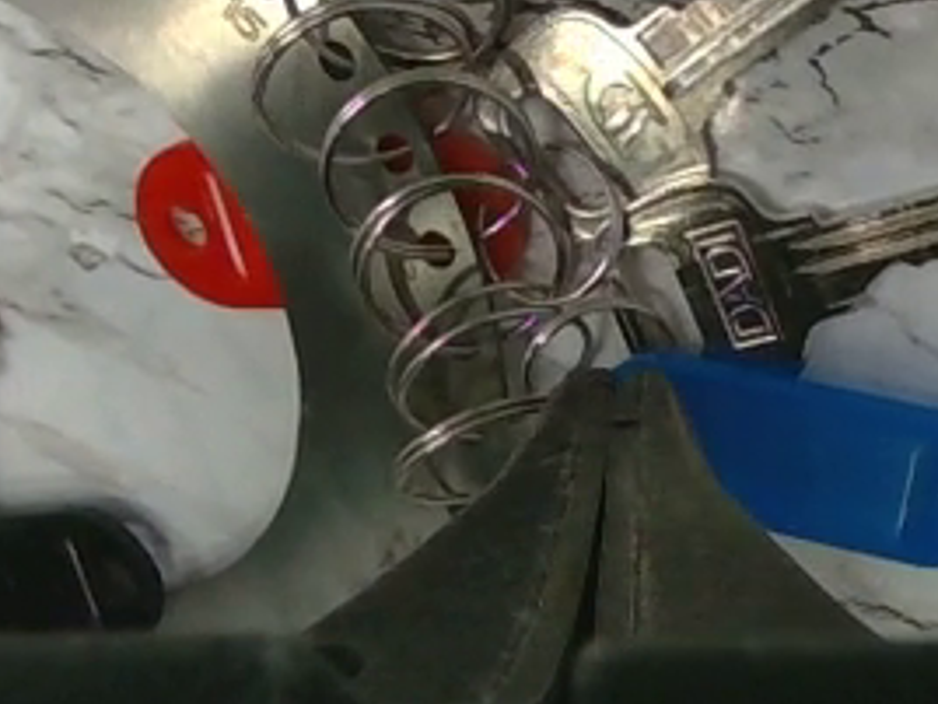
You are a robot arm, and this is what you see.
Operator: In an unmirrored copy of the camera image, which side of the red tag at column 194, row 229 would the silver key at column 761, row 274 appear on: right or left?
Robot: right
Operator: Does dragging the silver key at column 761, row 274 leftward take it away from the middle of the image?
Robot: no
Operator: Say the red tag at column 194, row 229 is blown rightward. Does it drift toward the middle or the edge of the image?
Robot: the middle
